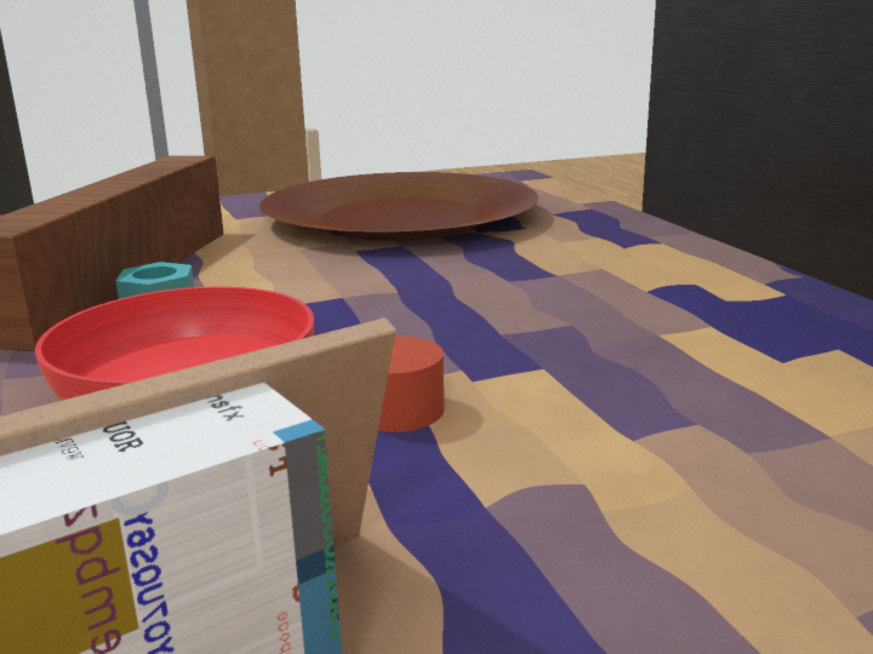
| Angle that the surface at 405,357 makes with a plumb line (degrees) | 90° |
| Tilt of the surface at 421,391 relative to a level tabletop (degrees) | 90° |
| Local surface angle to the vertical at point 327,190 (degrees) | 74° |
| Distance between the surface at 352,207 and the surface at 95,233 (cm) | 26.2cm |
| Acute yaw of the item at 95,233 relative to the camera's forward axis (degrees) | 10° |
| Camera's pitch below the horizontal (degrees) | 21° |
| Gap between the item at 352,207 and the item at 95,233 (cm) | 2.9cm |
